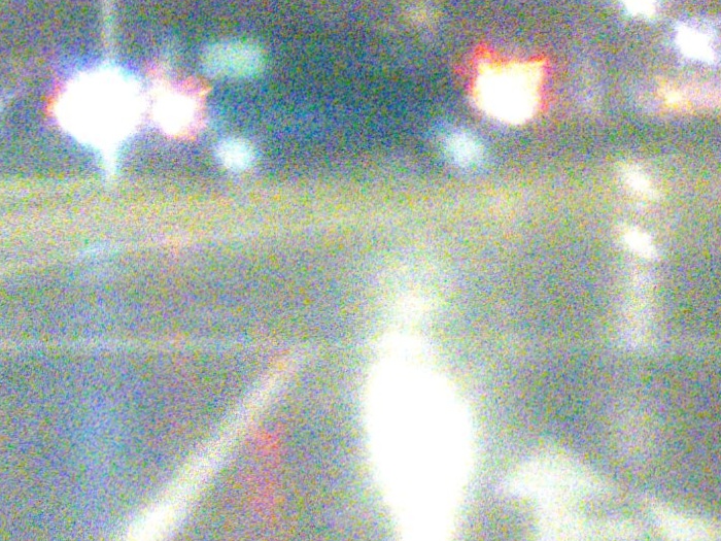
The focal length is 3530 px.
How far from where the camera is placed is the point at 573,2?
2630cm

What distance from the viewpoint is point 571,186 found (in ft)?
86.3

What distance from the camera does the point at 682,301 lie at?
26.2 meters

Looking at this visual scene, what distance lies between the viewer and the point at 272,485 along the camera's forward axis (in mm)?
13925

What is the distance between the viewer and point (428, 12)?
26.3 metres

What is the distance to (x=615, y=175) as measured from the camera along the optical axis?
26.3 metres

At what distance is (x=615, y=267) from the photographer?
26.5 metres

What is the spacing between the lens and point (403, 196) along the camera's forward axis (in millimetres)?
26197

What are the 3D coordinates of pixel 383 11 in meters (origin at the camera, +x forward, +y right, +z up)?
(26.22, 0.17, 1.91)

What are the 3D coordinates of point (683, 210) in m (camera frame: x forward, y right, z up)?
(26.34, 2.42, 0.44)

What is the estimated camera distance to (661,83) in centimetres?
2615

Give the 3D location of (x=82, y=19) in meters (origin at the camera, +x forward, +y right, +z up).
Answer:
(51.04, -3.99, 3.59)
